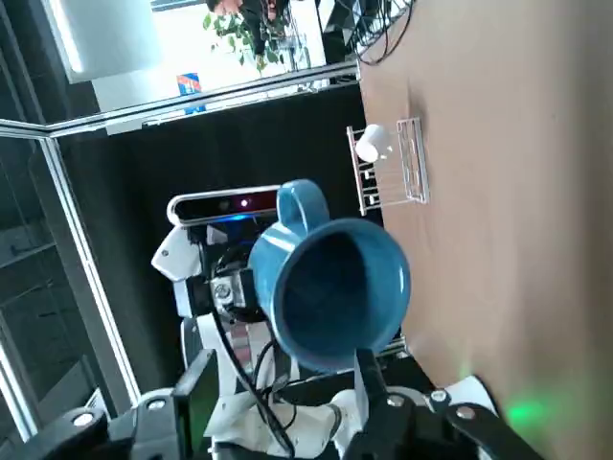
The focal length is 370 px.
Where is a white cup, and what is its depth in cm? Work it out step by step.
Position in the image: (374, 146)
Endpoints: (364, 160), (384, 128)
Apparent size = √((384 − 364)² + (160 − 128)²) = 38 px
Physical size ≈ 9.6 cm
Depth = focal length × physical size ÷ apparent size = 370 × 9.6 ÷ 38 = 93.5 cm
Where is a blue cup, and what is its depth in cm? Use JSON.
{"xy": [332, 278], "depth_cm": 22.7}
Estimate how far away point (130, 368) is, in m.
1.52
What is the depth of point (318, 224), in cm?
18.5
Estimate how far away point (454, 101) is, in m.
0.77
